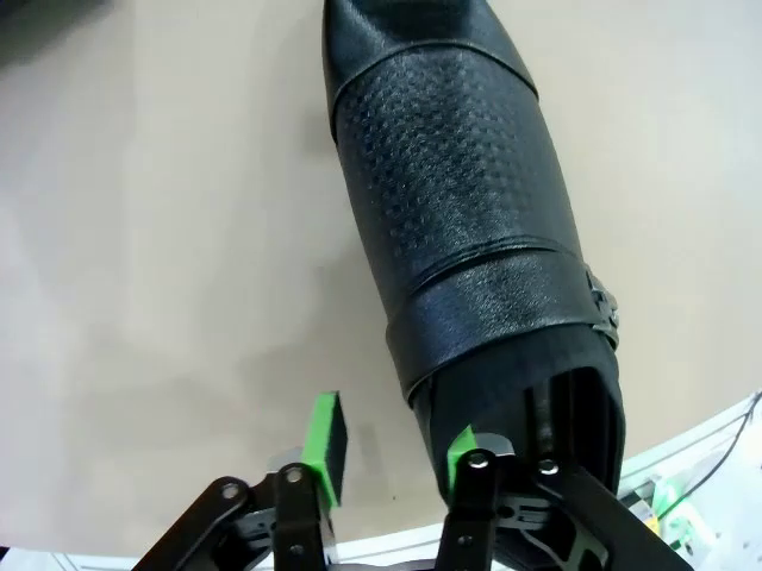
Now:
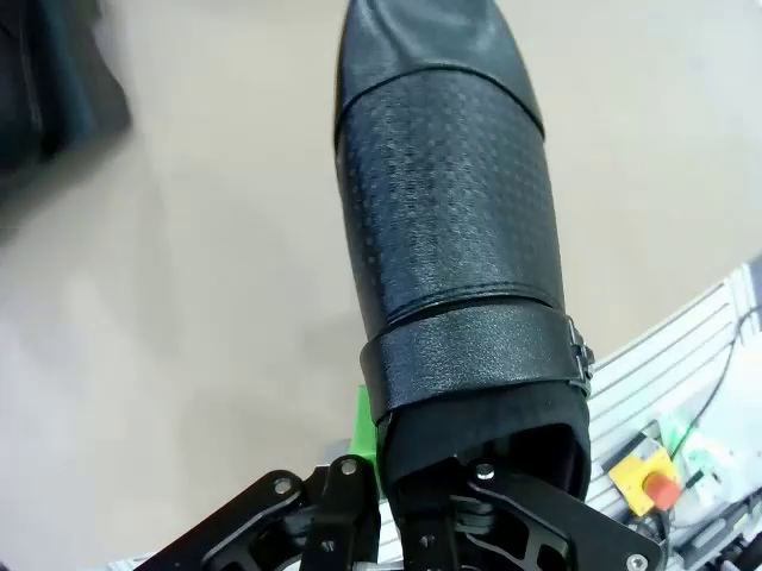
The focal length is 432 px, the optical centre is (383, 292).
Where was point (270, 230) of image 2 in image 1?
[299, 190]
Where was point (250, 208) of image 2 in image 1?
[274, 148]
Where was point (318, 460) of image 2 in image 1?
hidden
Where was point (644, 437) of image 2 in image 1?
[637, 496]
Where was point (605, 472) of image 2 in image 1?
hidden
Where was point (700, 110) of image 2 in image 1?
out of view
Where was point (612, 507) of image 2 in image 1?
hidden
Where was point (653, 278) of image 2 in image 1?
[737, 363]
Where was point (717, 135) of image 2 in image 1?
out of view
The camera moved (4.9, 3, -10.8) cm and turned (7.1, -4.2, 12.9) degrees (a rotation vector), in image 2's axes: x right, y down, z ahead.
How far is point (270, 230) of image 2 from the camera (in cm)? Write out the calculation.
In image 1: (299, 190)
Lens distortion: small
Without the rotation = (299, 190) rotated by (-7.1, 4.2, -12.9) degrees = (318, 263)
Shift in x = 318 - 270 = 48 px
Pixels from centre = 318 - 383 = -65 px
Depth = (focal length · move right - pixels from centre · move ahead) / shift = (432 · 4.9 - (-65) · (-10.8)) / 48 = (2116.8 - 702) / 48 = 1414.8 / 48 = 29.5 cm
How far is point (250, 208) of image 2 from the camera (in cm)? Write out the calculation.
In image 1: (274, 148)
Lens distortion: too large to triangulate
Depth by eye ≈ 28.8 cm
